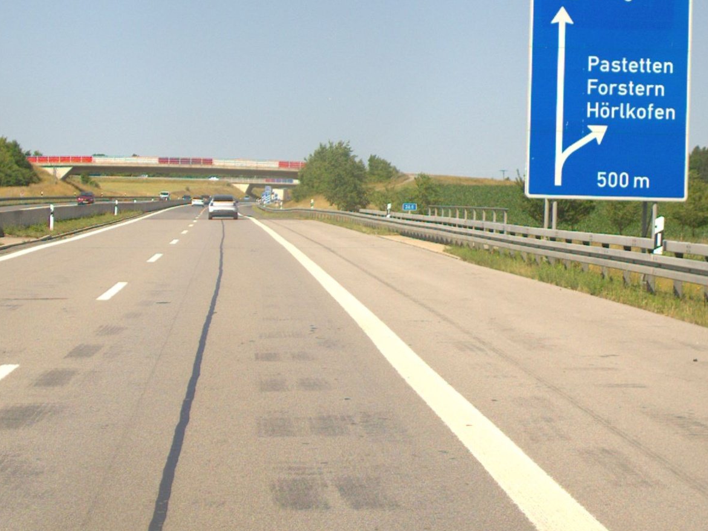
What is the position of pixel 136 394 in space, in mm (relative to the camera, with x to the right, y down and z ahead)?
(-1717, 1011, 16330)

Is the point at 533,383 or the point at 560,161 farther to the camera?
the point at 560,161

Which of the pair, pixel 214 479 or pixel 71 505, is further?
pixel 214 479

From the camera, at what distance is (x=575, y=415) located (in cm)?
1490

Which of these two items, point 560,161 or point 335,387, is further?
point 560,161

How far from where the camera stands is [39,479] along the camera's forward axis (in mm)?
11245

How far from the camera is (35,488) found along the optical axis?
35.9ft

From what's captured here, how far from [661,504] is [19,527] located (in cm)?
327

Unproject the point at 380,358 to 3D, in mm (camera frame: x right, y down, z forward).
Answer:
(255, 886, 19831)

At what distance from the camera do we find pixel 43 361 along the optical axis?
19.2 meters

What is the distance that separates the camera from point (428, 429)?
1394 cm

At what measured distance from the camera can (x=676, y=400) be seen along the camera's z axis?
16073mm

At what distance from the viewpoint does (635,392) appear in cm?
1670

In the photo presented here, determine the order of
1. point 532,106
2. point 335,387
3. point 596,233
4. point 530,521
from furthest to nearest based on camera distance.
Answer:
point 532,106 → point 596,233 → point 335,387 → point 530,521

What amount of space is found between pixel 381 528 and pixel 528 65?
134ft

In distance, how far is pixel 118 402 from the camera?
15.5 m

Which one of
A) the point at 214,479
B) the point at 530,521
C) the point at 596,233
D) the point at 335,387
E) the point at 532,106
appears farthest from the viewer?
the point at 532,106

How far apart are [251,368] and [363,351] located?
2220 mm

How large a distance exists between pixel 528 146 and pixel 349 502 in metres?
40.1

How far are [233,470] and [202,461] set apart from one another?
0.33m

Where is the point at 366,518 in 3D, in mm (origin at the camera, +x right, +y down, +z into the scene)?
(58, 1217, 10062)

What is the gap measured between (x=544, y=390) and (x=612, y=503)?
6.15 meters

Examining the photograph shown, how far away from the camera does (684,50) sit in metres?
50.1
